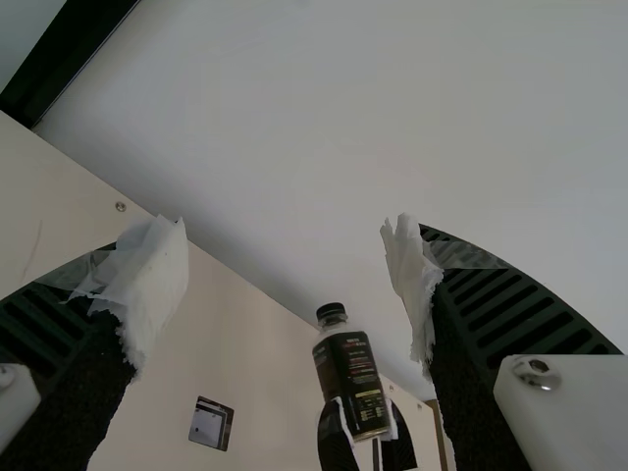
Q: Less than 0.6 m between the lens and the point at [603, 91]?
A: Yes.
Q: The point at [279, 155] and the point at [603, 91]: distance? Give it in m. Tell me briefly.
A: My estimate is 0.391 m.
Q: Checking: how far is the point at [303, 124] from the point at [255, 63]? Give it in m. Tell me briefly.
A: Straight line: 0.092 m.
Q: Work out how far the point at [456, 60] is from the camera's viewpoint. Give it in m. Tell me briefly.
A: It's 0.418 m away.
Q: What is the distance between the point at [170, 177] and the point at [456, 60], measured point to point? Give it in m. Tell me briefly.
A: My estimate is 0.401 m.
